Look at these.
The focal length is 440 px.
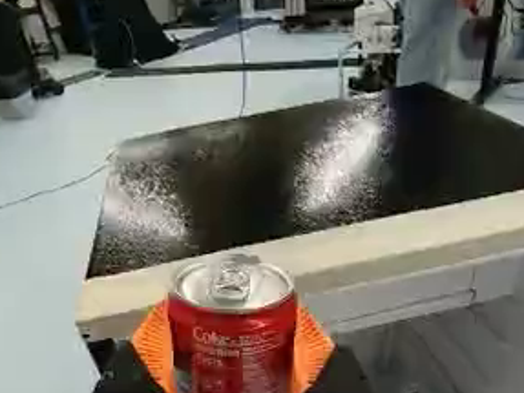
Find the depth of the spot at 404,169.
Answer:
Looks like 0.45 m.
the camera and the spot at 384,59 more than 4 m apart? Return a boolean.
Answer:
false
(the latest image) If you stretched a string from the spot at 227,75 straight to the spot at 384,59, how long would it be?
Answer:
I get 1.94 m.
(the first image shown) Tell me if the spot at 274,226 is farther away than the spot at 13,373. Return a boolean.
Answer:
false
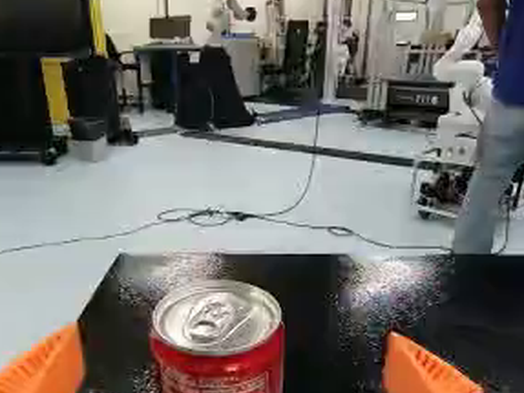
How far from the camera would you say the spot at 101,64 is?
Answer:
About 4.38 m from the camera.
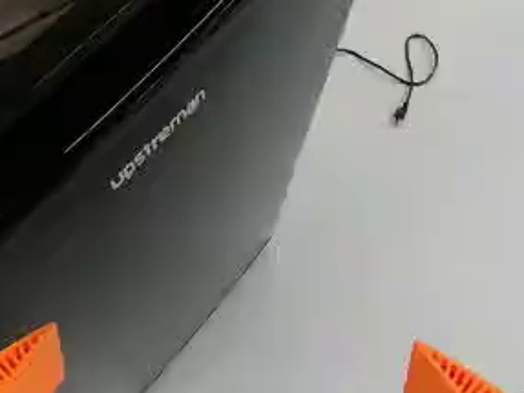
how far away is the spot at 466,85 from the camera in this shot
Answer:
Its depth is about 1.22 m.
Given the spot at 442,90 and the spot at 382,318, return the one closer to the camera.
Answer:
The spot at 382,318 is nearer.
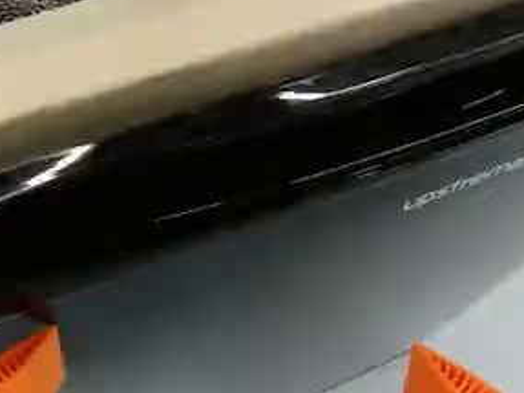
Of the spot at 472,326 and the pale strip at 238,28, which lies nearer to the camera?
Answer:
The pale strip at 238,28 is the nearer one.
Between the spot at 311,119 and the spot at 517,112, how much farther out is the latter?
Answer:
by 0.03 m
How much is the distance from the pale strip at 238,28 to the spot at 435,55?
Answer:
About 0.07 m apart.
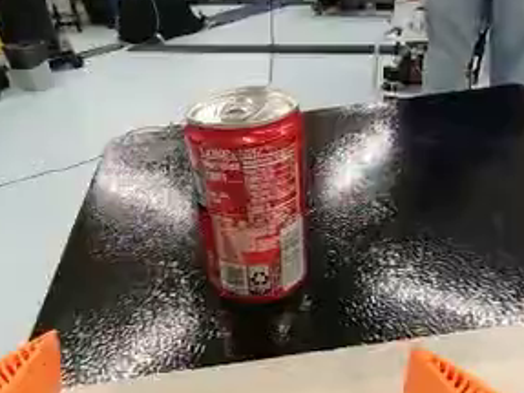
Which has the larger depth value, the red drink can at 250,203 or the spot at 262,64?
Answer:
Probably the spot at 262,64.
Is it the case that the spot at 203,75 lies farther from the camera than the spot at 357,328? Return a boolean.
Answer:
true
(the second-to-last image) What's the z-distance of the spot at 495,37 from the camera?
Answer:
Approximately 0.18 m.
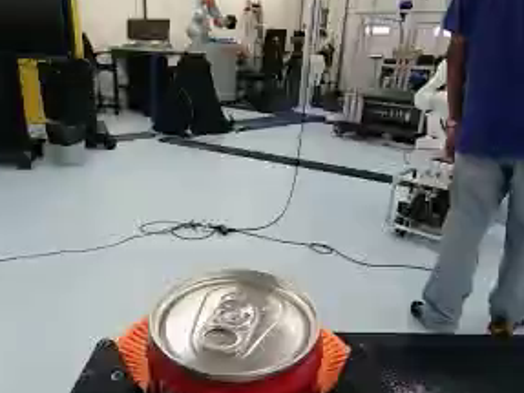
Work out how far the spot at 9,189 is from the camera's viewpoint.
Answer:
Close to 3.36 m.
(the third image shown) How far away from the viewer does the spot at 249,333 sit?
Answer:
Looks like 0.90 m.
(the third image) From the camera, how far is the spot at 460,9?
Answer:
1.32 m from the camera.
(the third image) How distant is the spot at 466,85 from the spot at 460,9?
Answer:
About 0.25 m, straight-line.
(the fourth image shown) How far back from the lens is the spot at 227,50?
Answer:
About 0.16 m from the camera.
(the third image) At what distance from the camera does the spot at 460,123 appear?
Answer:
1.18 m or so.
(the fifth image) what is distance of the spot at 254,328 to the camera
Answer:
The spot at 254,328 sits about 0.25 m away.
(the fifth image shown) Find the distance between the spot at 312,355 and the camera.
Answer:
It's roughly 0.21 m from the lens.
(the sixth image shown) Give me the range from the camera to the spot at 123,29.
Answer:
Estimated at 7.00 m.
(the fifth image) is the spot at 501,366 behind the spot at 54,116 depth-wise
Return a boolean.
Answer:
false
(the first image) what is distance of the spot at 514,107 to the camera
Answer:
About 2.75 m from the camera.
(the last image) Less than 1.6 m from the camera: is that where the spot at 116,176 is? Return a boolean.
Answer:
false
